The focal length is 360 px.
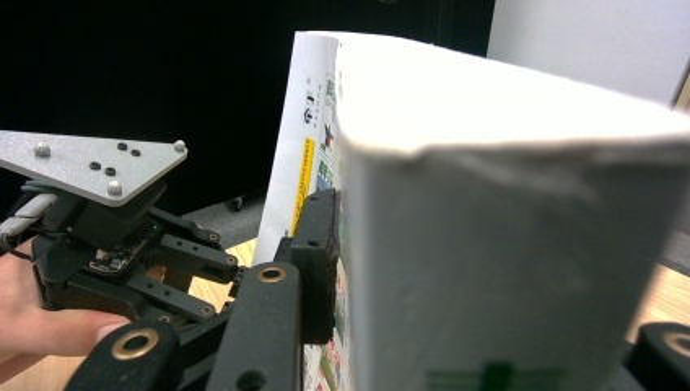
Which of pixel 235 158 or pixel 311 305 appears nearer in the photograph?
pixel 311 305

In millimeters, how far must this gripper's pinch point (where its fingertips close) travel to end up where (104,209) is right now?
139

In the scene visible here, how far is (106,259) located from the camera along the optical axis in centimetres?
18.3

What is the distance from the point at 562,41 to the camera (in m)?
1.285

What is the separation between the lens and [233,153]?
1.333 metres

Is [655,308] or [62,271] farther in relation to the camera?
[655,308]

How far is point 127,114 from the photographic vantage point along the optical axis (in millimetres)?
1055

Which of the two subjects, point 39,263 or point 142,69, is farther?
point 142,69

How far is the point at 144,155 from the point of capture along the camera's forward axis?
0.606 ft

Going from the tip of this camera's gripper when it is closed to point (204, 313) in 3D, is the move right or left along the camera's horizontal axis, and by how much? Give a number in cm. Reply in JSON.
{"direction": "left", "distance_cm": 8.5}

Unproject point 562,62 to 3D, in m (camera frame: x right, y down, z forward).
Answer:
(0.815, -0.495, 1.308)

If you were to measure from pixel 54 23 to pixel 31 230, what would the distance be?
39.60 inches

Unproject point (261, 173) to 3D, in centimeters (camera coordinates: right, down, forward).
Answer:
(-34.0, -9.0, 145.6)

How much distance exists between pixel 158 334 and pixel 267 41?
1.300m

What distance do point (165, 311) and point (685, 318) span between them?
1.364 ft

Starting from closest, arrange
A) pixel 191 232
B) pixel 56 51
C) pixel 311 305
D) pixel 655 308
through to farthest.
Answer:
pixel 311 305
pixel 191 232
pixel 655 308
pixel 56 51

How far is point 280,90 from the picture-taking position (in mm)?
1330

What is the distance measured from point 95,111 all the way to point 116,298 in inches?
41.75

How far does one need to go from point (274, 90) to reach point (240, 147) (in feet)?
0.819

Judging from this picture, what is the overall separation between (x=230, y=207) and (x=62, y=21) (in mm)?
941

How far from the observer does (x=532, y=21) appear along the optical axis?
1349mm

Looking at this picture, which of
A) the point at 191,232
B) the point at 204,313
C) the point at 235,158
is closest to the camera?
the point at 204,313

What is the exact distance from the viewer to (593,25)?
3.905ft

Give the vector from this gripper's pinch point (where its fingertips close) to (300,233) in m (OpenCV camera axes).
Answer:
(-0.020, 0.003, -0.023)

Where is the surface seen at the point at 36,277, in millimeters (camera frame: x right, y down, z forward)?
(-148, 40, 169)

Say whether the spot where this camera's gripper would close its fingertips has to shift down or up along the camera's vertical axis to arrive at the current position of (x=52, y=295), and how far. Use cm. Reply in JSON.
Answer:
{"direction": "down", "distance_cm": 4.1}

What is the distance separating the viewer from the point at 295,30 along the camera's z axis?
1.254m
